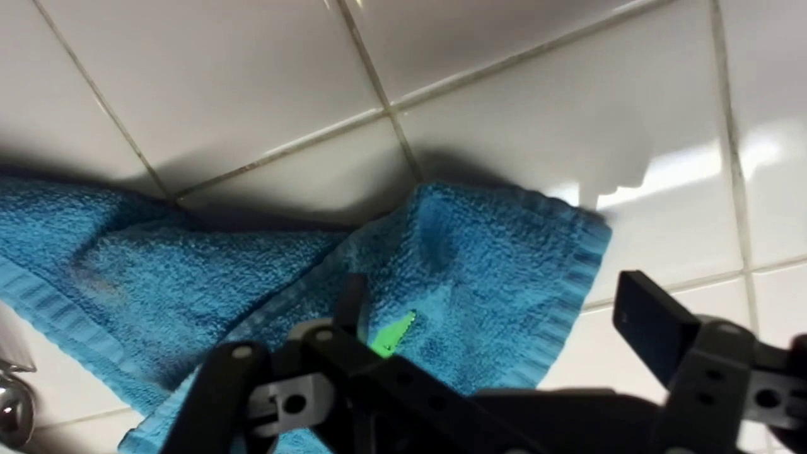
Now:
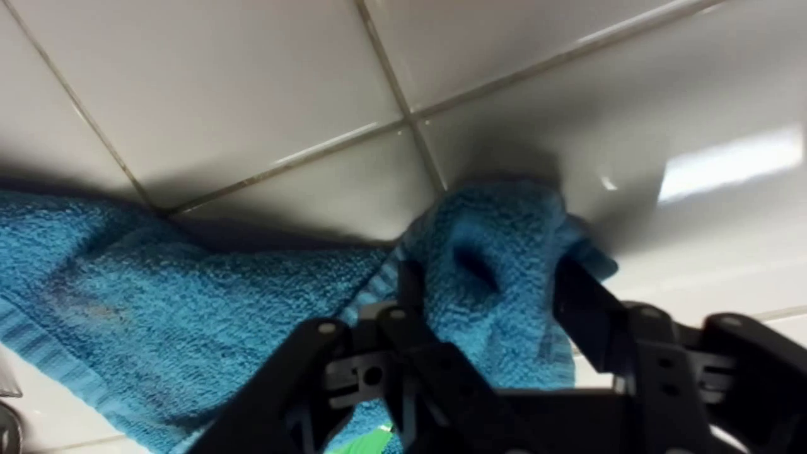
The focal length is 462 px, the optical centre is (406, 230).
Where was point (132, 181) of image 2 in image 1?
[146, 167]
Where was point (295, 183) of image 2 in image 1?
[290, 168]
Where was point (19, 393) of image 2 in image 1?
[33, 368]
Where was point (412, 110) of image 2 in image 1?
[391, 102]
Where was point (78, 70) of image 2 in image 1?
[102, 68]
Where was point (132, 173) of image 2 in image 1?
[146, 159]
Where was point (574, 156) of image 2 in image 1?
[529, 143]
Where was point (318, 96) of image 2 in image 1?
[310, 91]
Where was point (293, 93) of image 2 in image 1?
[289, 89]
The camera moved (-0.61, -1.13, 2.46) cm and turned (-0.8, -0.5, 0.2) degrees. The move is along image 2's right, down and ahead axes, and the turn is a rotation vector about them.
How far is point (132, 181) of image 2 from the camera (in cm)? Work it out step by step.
Same point in image 1: (146, 167)
Lens distortion: small
With the camera's turn undone = (146, 167) rotated by (0.8, 0.5, -0.2) degrees = (151, 162)
Disparity in x = 151 - 132 = 19 px
Pixels from centre = 151 - 406 = -255 px
Depth = (focal length * move right - pixels from centre * move ahead) / disparity = (462 * (-0.61) - (-255) * 2.46) / 19 = (-281.82 - (-627.3)) / 19 = 345.48 / 19 = 18.2 cm
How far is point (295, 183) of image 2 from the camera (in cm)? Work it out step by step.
Same point in image 1: (290, 168)
Lens distortion: small
With the camera's turn undone = (290, 168) rotated by (0.8, 0.5, -0.2) degrees = (294, 162)
Disparity in y = 162 - 183 = -21 px
Pixels from centre = 162 - 230 = -68 px
Depth = (focal length * move down - pixels from centre * move ahead) / disparity = (462 * (-1.13) - (-68) * 2.46) / (-21) = (-522.06 - (-167.28)) / (-21) = -354.78 / (-21) = 16.9 cm
